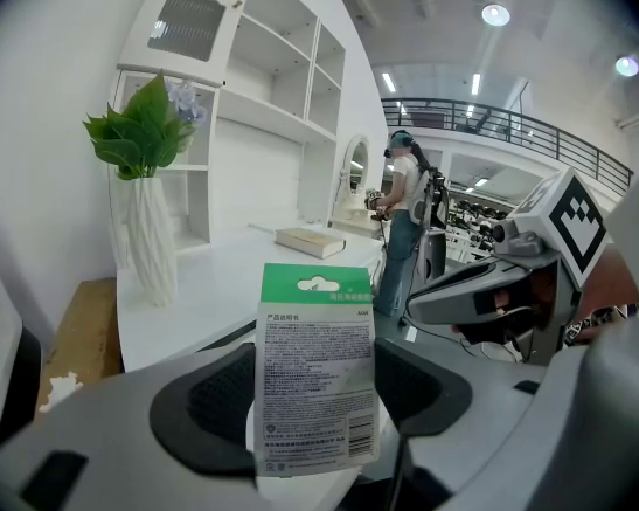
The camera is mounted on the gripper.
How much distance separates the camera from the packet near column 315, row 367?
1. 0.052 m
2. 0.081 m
2
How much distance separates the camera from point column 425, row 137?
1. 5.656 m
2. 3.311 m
2
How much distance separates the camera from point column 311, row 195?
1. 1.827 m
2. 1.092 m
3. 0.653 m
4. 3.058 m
2
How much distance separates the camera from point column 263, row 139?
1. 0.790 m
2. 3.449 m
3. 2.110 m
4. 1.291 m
1
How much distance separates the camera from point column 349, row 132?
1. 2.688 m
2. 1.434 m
2
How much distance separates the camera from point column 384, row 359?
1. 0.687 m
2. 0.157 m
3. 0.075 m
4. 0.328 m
3
